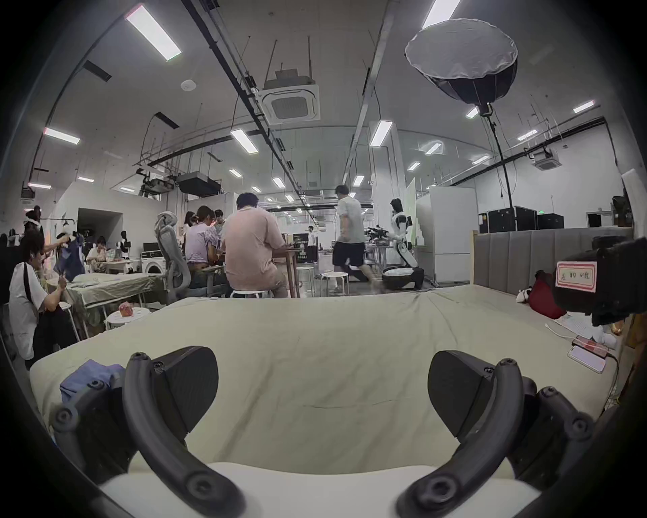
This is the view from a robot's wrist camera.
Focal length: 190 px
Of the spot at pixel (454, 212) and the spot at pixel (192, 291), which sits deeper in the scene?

The spot at pixel (454, 212)

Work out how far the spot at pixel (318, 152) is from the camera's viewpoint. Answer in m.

6.37 m

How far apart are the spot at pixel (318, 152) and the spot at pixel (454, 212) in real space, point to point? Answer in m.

5.36 m

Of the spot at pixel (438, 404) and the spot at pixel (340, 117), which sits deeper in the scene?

The spot at pixel (340, 117)

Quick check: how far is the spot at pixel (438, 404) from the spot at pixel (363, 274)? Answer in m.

3.77 m

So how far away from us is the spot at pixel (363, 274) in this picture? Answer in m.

3.76 m

